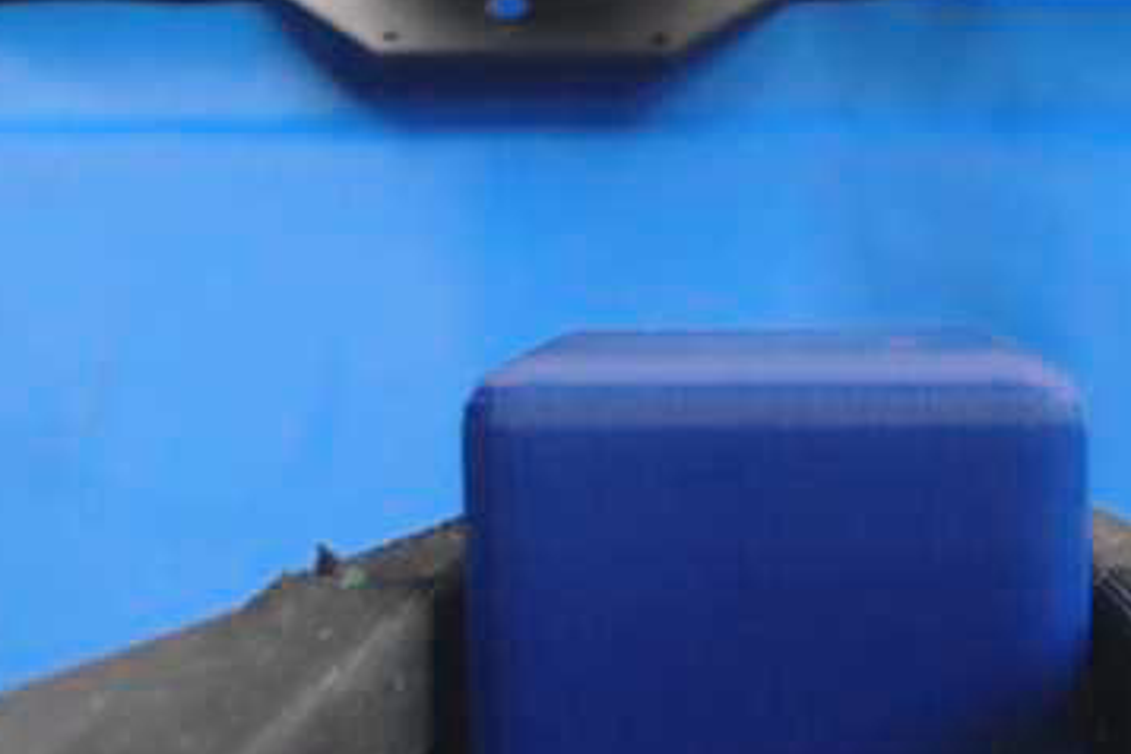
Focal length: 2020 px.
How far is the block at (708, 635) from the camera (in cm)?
13.4
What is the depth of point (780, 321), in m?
0.562
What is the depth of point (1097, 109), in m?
0.637
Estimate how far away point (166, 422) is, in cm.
52.1
